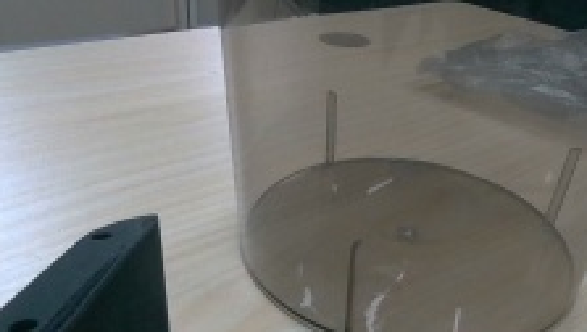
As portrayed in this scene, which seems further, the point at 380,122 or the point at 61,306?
the point at 380,122

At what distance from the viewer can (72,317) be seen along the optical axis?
0.233 ft

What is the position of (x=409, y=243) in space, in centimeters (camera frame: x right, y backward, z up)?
(3.5, -16.7, -2.3)

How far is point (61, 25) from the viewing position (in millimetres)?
1595

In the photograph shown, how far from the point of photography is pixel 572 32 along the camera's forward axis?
13.7 cm

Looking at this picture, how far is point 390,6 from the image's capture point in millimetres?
138

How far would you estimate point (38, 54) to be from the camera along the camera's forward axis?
45.1 centimetres

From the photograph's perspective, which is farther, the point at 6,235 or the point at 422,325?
the point at 6,235

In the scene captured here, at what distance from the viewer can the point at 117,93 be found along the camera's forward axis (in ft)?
1.266

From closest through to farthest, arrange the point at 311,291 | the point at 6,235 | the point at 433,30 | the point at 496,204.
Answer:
the point at 433,30
the point at 496,204
the point at 311,291
the point at 6,235

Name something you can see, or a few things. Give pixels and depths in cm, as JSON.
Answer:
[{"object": "container", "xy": [440, 90], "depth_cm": 14.5}]

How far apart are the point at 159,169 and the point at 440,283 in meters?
0.171

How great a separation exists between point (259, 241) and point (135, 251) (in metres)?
0.113

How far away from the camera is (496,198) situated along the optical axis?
0.158 meters

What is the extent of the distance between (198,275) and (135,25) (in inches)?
63.09

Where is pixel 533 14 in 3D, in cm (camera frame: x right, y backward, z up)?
(5.7, -13.4, 3.6)

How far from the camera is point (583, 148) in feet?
0.514

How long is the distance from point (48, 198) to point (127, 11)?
1.518 meters
